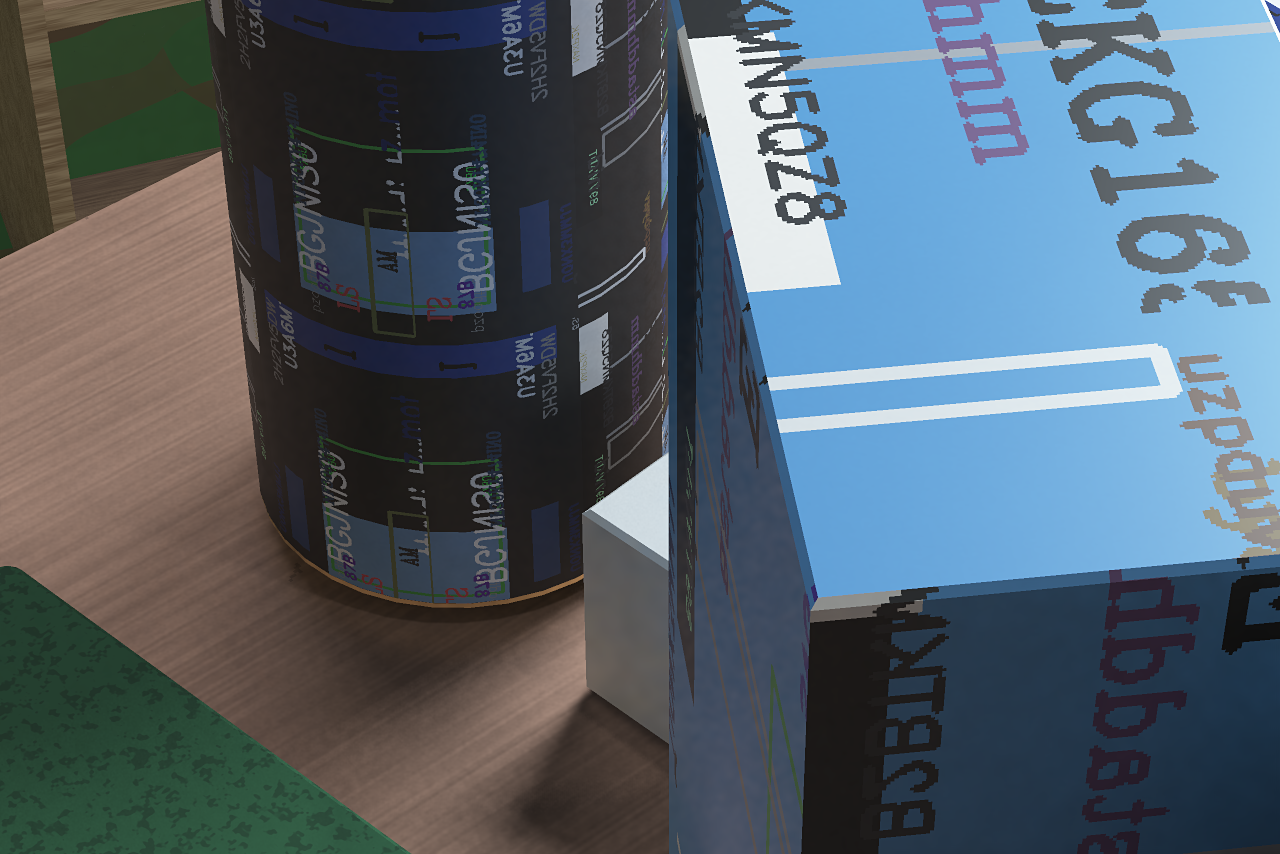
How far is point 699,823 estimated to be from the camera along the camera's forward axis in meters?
0.418

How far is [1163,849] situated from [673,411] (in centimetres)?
10.2

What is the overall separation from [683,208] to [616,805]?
0.141 m

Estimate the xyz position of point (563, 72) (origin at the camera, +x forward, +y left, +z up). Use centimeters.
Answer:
(45.3, 1.0, 4.8)

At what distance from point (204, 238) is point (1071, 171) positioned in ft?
0.897

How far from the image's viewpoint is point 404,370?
48.2 centimetres

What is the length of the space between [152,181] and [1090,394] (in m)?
1.735

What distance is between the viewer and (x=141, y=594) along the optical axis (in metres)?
0.522

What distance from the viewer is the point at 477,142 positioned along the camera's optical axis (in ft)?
1.493

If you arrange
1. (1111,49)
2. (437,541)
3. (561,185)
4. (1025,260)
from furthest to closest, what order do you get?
(437,541)
(561,185)
(1111,49)
(1025,260)

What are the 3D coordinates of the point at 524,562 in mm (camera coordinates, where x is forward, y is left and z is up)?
(510, 18, -21)

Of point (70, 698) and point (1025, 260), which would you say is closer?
point (1025, 260)

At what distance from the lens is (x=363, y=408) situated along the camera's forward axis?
0.490 m

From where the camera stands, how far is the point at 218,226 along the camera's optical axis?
1.938ft

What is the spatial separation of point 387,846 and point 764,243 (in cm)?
14.4

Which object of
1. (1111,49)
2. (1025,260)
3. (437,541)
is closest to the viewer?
(1025,260)

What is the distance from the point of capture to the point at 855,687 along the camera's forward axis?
305mm

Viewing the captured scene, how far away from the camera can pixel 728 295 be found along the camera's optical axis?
0.338 meters

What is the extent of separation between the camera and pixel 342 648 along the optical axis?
0.513 meters

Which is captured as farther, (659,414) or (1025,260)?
(659,414)

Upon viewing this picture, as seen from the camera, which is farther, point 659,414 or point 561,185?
point 659,414

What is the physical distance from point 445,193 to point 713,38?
0.105 m

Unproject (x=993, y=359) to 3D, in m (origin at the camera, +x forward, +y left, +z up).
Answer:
(0.321, -0.034, 0.006)
